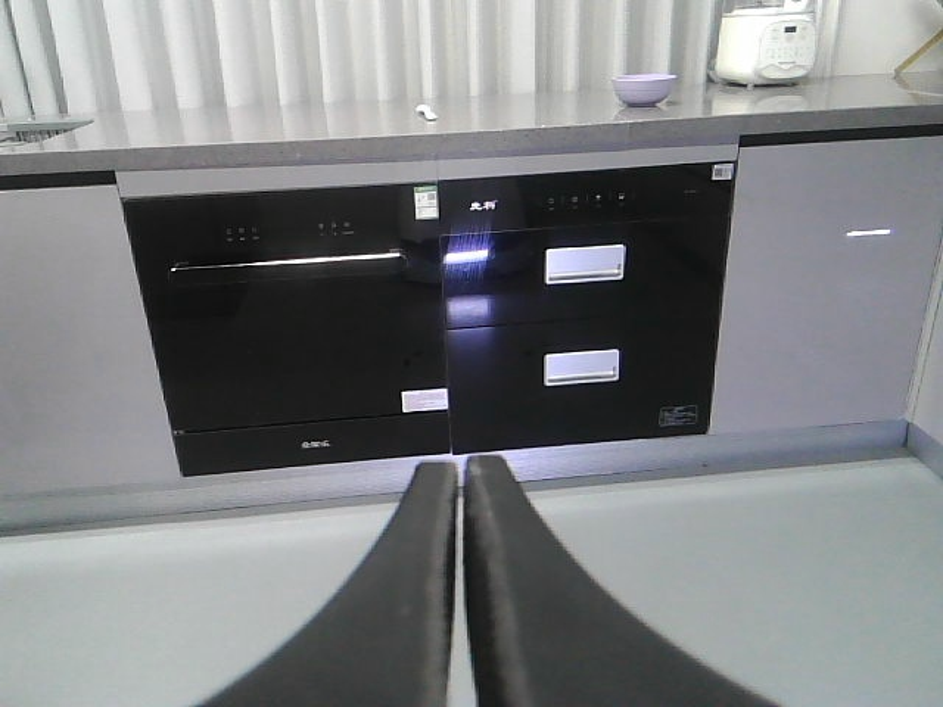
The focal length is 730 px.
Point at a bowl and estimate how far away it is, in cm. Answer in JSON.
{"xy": [637, 89], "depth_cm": 151.8}
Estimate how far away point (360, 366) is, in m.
1.529
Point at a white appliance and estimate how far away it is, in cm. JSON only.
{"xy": [768, 37], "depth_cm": 173.7}
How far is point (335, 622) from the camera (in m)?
0.073
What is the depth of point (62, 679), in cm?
124.3
